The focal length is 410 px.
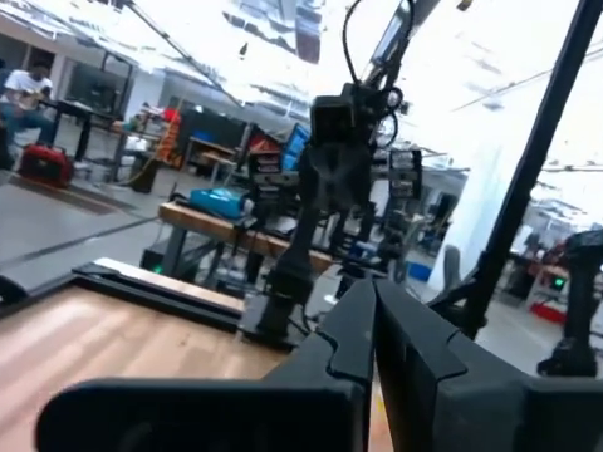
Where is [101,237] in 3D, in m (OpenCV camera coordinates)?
(-1.722, 0.104, 3.697)

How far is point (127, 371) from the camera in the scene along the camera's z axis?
57.2 cm

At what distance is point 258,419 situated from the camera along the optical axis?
35 millimetres

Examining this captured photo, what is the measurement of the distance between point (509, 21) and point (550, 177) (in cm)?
216.4

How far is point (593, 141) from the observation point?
4525mm

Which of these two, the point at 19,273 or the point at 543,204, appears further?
the point at 543,204

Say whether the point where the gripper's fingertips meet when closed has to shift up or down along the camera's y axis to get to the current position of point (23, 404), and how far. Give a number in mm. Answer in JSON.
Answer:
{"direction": "down", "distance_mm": 172}

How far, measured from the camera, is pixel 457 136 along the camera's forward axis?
16.516 ft

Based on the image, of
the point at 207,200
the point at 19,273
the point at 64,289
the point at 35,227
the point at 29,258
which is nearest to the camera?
the point at 64,289

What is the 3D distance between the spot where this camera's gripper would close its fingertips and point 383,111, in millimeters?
419

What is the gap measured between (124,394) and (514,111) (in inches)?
214.52

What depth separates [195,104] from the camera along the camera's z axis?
5.282 metres

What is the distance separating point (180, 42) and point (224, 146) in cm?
135.5

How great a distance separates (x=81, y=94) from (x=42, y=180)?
1.106 m

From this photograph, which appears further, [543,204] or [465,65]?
[543,204]

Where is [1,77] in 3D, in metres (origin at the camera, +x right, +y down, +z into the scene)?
(-3.361, -1.681, 4.931)

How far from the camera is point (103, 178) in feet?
17.424

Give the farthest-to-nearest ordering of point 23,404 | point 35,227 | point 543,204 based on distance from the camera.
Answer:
point 543,204 > point 35,227 > point 23,404

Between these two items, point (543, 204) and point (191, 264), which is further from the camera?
point (543, 204)

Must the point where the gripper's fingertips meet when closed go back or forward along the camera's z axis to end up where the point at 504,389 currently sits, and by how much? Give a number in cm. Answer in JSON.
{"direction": "back", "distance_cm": 6.8}

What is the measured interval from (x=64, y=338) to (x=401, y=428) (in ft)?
2.123

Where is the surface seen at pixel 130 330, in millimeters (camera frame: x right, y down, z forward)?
(-273, 168, 679)

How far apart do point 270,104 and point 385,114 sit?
5107 mm

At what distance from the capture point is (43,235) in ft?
11.133

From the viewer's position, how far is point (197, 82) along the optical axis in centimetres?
527.3

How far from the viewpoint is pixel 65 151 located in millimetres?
5113

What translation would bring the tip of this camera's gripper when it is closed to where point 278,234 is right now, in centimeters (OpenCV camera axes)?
(-12.6, 1.8, 183.1)
